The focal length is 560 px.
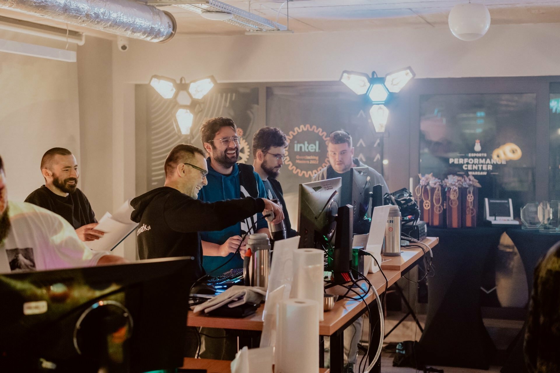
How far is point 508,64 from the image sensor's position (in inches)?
207

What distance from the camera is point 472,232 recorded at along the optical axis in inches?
171

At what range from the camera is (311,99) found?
5.77 m

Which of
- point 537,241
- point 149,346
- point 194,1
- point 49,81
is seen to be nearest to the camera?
point 149,346

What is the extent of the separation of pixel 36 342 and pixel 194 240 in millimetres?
1516

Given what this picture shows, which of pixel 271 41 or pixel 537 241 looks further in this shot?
pixel 271 41

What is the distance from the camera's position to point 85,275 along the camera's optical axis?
1.10 meters

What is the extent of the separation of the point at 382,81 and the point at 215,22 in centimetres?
164

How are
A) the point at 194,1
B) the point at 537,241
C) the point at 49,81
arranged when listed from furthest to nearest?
the point at 49,81, the point at 537,241, the point at 194,1

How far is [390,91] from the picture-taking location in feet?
17.3

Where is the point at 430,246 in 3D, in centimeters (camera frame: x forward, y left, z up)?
(388, -103, -41)

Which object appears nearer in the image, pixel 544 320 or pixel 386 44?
pixel 544 320

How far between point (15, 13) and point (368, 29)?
3212 mm

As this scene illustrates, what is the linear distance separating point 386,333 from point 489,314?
51.2 inches

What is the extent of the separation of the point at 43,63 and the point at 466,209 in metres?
3.95

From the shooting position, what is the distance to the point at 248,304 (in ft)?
6.84

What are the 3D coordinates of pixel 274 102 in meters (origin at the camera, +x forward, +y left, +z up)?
(5.85, 0.06, 0.87)

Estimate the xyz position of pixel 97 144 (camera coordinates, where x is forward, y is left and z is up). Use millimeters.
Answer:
(6020, 1941, 449)

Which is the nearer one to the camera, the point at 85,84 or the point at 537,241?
the point at 537,241

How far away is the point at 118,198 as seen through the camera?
20.3 feet

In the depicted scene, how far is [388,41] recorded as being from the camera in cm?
552

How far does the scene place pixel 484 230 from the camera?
14.3 feet

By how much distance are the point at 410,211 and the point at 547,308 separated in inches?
101
